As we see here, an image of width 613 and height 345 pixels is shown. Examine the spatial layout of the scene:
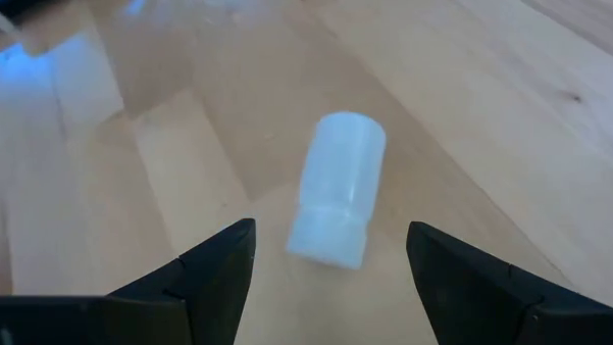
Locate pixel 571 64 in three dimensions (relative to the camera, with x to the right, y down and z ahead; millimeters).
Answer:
(133, -54, 166)

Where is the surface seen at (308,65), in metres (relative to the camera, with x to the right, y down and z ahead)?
(0.001, -0.065, 0.204)

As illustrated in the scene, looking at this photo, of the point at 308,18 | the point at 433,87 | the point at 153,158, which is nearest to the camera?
the point at 433,87

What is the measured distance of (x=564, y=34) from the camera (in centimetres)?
17.4

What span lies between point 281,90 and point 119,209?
11.7 cm

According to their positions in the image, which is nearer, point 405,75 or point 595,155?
point 595,155

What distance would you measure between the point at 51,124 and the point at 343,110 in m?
0.211

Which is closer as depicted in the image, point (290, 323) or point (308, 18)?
point (290, 323)

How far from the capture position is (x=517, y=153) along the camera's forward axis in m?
0.153

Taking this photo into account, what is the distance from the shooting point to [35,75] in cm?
26.5

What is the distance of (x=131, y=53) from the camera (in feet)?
0.818

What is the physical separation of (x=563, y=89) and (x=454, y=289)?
141 millimetres

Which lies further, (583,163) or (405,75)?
(405,75)

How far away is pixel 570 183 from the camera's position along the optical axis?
14.2cm

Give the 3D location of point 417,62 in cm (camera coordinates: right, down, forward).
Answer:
(6.3, -6.2, 18.7)

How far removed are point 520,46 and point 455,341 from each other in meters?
0.166

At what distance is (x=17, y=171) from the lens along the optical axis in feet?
0.725

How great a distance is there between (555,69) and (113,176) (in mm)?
252

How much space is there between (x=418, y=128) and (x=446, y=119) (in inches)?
0.56

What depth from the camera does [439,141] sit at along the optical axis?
164 millimetres

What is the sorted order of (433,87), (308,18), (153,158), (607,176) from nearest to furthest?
(607,176) → (433,87) → (153,158) → (308,18)

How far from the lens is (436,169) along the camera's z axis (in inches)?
6.21

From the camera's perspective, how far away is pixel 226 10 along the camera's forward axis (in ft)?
0.805
